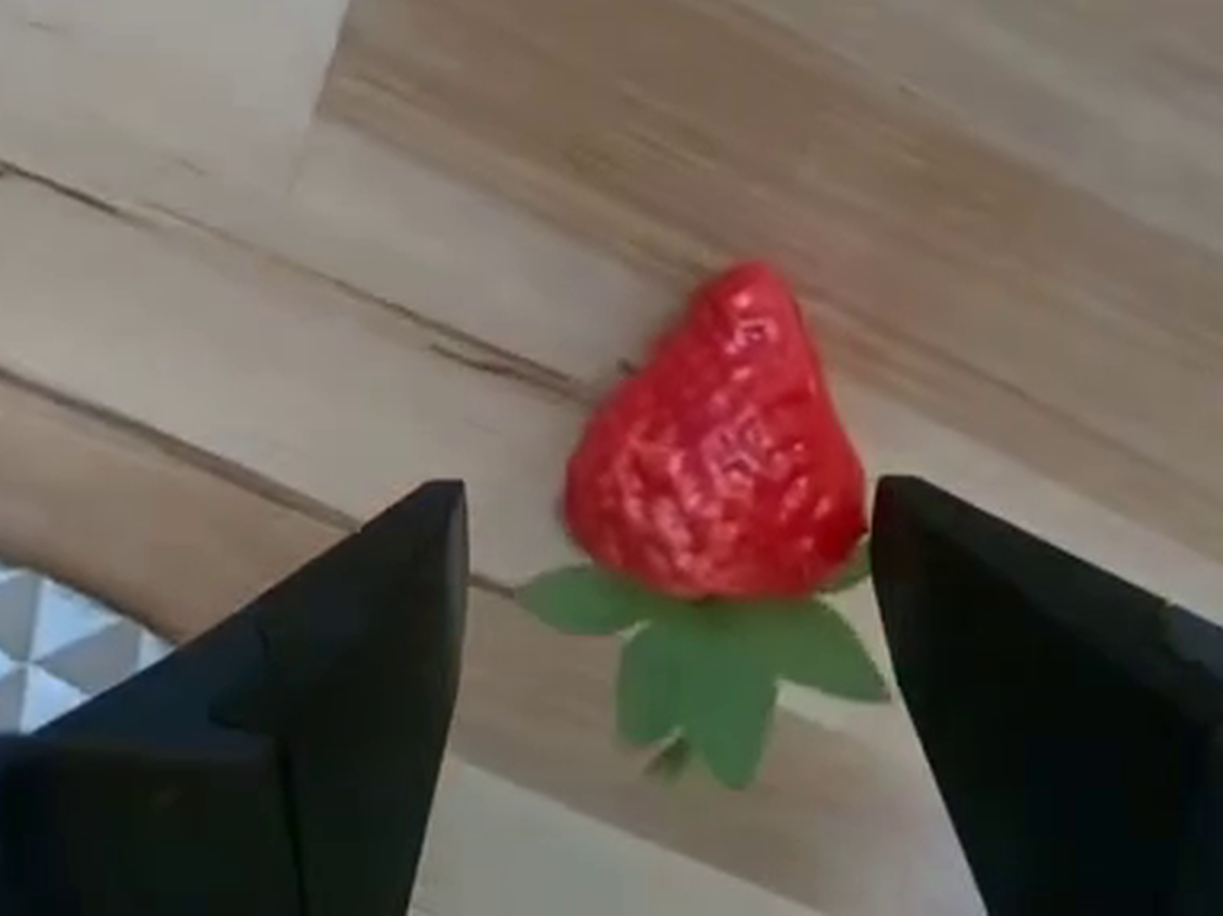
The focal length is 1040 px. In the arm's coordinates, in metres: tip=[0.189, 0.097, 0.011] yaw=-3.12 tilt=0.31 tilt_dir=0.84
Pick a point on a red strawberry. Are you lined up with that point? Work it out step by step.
Red strawberry: at (716, 470)
Where the gripper would land: (688, 506)
Offset right in the image ≈ 0.002 m
Offset up in the image ≈ 0.004 m
Image right, in the arm's axes = (cos(yaw), sin(yaw)) = (cos(-3.12), sin(-3.12)) = (-1.000, -0.022)
Image up, in the arm's axes = (-sin(yaw), cos(yaw)) = (0.022, -1.000)
Move = offset right · image right + offset up · image up = 0.002 · (-1.000, -0.022) + 0.004 · (0.022, -1.000) = (-0.002, -0.004) m
New position = tip + move = (0.189, 0.097) + (-0.002, -0.004) = (0.187, 0.093) m
Length of the move = √((-0.002)² + (-0.004)²) = 0.004 m
Lined up (within 0.02 m)? 0.004 < 0.02, so yes
